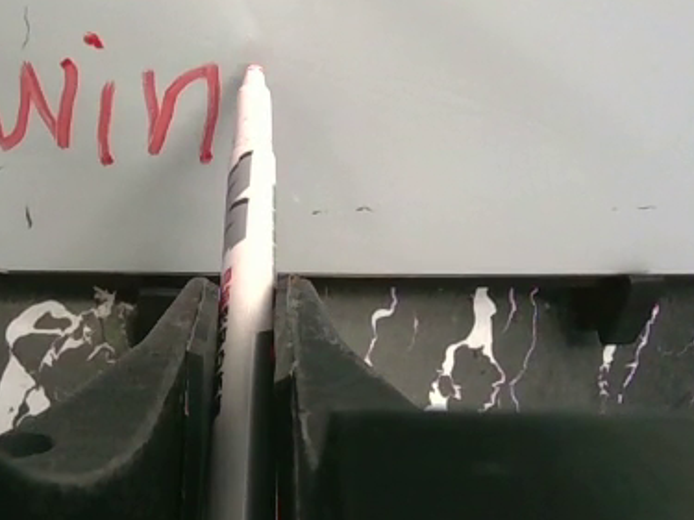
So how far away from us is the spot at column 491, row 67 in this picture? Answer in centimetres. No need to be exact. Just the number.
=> 21
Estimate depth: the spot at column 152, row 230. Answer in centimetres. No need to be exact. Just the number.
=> 23
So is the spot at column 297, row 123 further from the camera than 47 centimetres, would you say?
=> Nope
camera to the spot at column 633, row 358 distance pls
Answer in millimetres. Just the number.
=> 309
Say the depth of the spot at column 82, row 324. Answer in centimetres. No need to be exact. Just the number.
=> 25
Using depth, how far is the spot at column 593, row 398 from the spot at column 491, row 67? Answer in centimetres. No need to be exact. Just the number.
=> 15
